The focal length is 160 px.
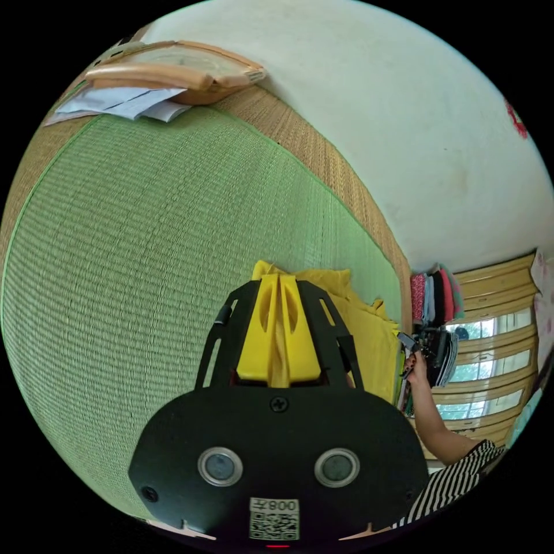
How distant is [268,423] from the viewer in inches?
1.62

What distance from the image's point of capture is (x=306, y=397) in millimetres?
49
